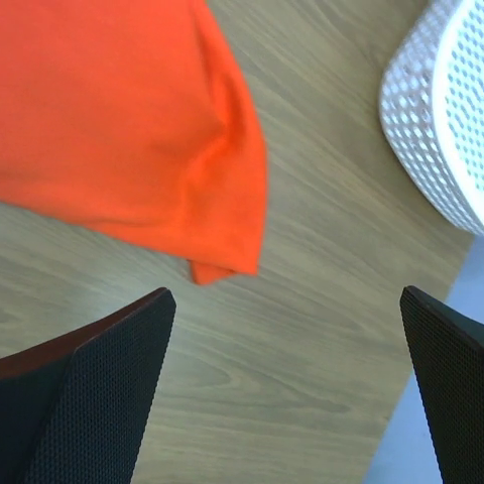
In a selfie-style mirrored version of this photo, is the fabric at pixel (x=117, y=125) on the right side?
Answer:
yes
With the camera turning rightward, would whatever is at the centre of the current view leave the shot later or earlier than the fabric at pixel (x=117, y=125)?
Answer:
later
